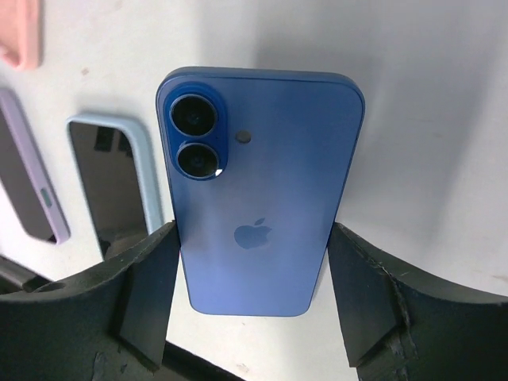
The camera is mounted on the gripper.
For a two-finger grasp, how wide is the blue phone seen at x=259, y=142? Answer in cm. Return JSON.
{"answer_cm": 7.0}

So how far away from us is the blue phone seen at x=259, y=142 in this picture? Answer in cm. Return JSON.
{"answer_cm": 11.4}

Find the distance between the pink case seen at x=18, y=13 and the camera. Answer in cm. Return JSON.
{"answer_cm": 21.4}

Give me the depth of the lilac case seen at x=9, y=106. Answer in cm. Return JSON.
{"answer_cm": 26.0}

